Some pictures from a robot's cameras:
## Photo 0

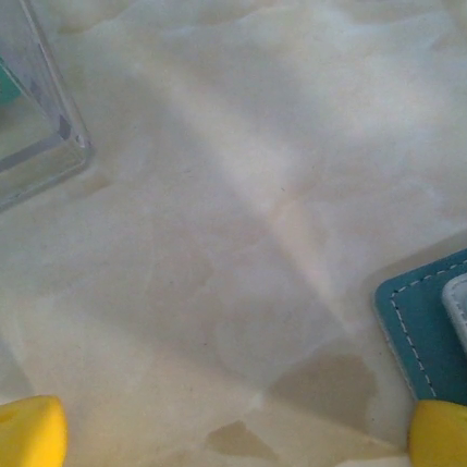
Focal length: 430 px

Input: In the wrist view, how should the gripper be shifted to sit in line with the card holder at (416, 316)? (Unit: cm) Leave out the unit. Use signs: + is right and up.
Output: (3.9, 2.1)
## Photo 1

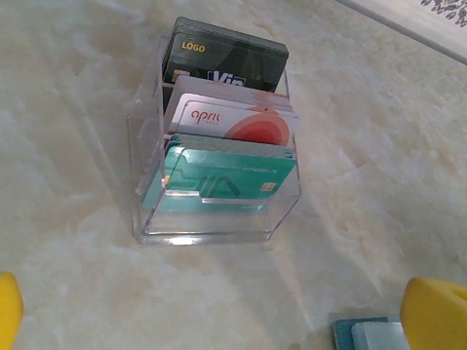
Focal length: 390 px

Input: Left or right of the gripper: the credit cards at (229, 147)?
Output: right
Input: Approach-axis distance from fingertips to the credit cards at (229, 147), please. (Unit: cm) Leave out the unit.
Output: 14.4
